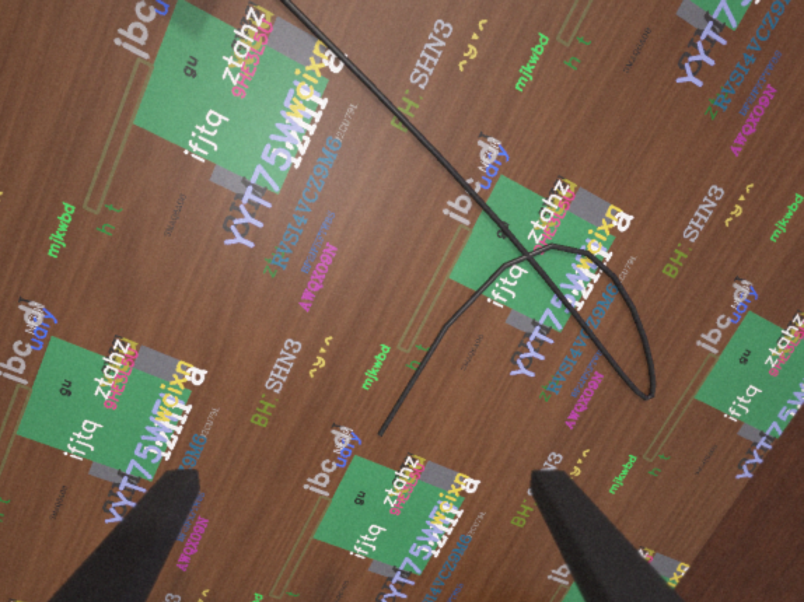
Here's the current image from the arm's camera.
Q1. Along the line the hand is pointing, how far ahead of the fingertips does the surface at [212, 378] lie? Answer in centimetres.
A1. 14.7cm.

Q2. The surface at [137, 332], relative to the gripper: left side or right side?
A2. Left.

Q3. How far would the fingers have to move in a straight line to touch the surface at [55, 485]? Answer in centimetres.
A3. 22.2cm.

Q4. Compute the lateral displacement of the surface at [212, 378] from the center of the fingertips. Answer in centimetres.
A4. Left 7.3cm.

